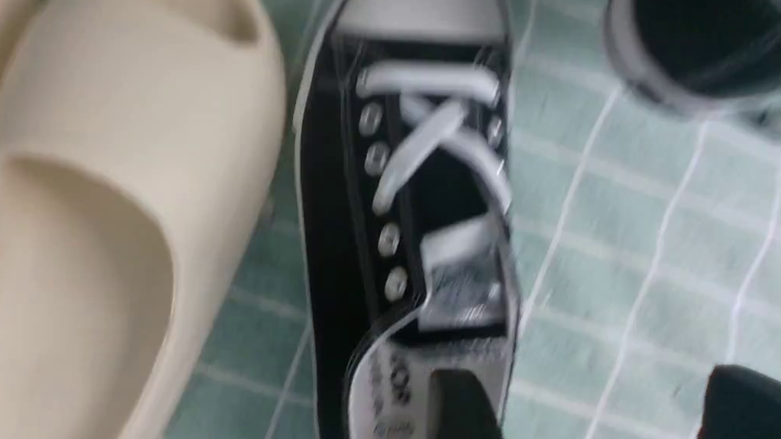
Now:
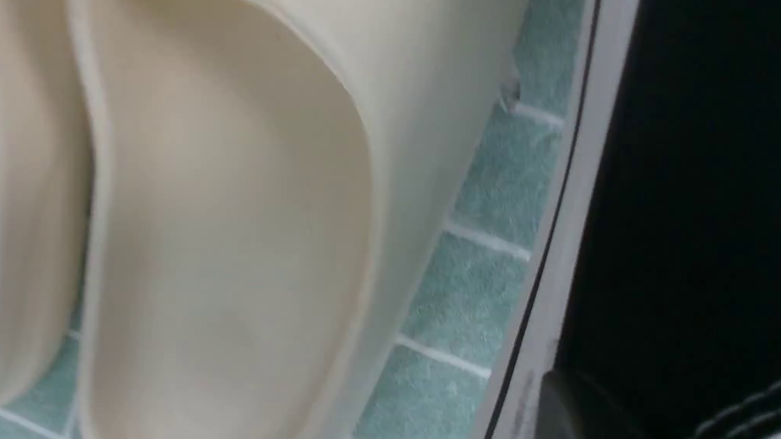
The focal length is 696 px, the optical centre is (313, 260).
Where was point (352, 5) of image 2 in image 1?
[166, 175]
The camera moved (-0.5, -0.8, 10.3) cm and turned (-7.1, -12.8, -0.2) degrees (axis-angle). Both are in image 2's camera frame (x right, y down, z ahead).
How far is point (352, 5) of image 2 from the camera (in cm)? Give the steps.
Match in image 1: (166, 175)
Lens distortion: small
Corrected for the turn = (166, 175) rotated by (7.1, 12.8, 0.2) degrees = (323, 88)
Parallax in y = 88 - 5 = 83 px
Pixels from centre = 88 - 260 = -172 px
Depth = (focal length · move down - pixels from centre · move ahead) / parallax = (696 · (-0.8) - (-172) · 10.3) / 83 = (-556.8 - (-1771.6)) / 83 = 1214.8 / 83 = 14.6 cm
